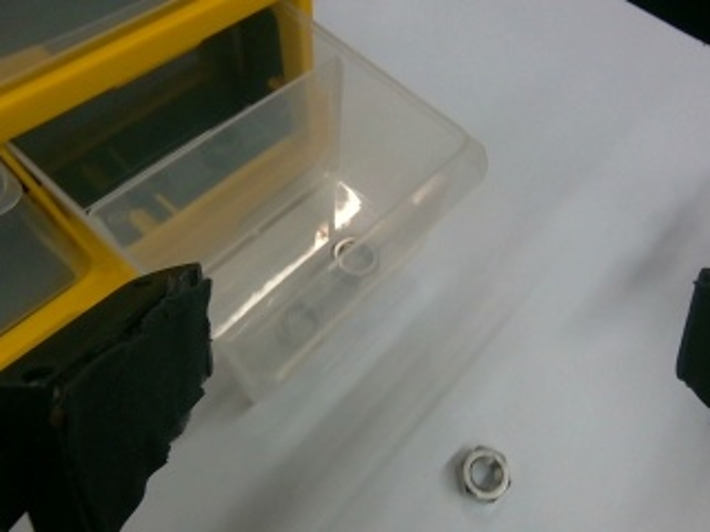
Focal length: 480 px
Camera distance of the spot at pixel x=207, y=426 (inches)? ~8.8 inches.
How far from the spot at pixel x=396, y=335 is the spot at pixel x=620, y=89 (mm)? ~262 millimetres.
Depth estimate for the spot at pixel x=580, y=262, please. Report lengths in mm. ~269 millimetres.
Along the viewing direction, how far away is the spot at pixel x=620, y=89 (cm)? ~34.2 centimetres.
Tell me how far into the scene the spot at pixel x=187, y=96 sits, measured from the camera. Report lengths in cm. ~26.2 centimetres.
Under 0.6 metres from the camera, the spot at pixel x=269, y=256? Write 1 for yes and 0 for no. 1
